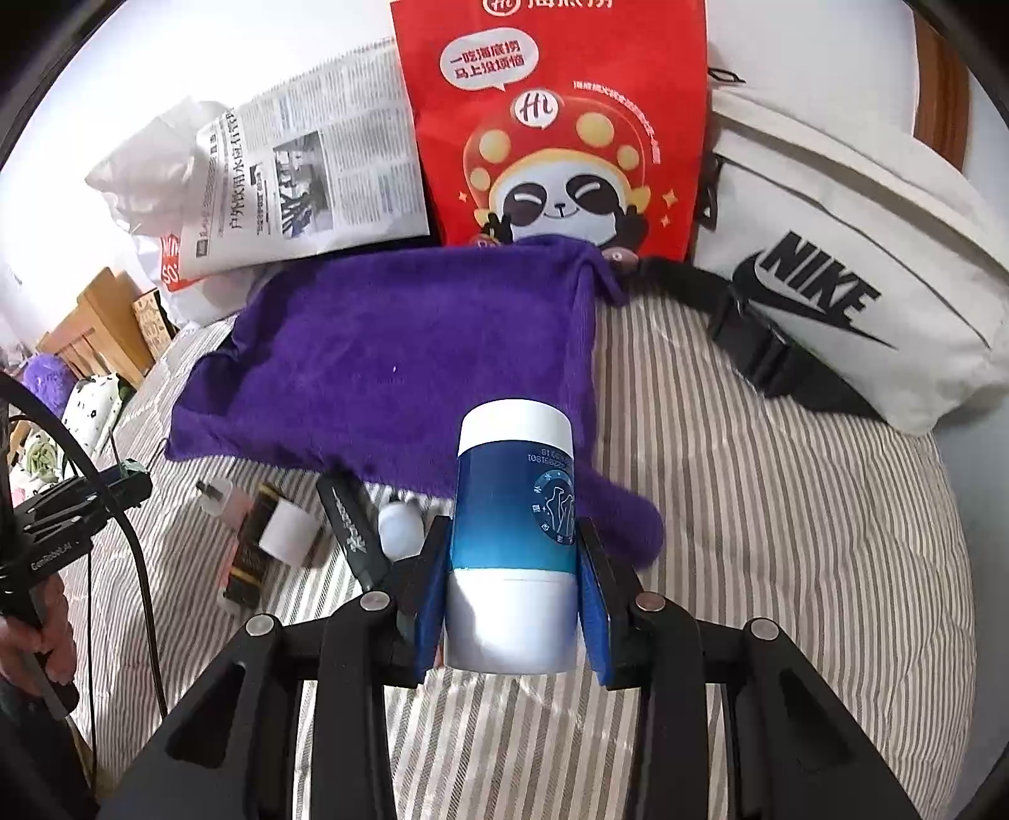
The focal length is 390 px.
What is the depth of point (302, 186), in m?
0.278
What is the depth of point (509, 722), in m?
0.137
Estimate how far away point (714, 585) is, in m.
0.163
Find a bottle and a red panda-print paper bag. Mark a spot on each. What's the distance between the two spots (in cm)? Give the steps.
Bottle: at (514, 543), depth: about 9.1 cm
Red panda-print paper bag: at (555, 127), depth: about 22.4 cm
Difference across the image: about 25.5 cm
Depth difference = 22.4 - 9.1 = 13.3 cm
Total distance = sqrt(difference across the image^2 + depth difference^2) = sqrt(25.5^2 + 13.3^2) = 28.8 cm
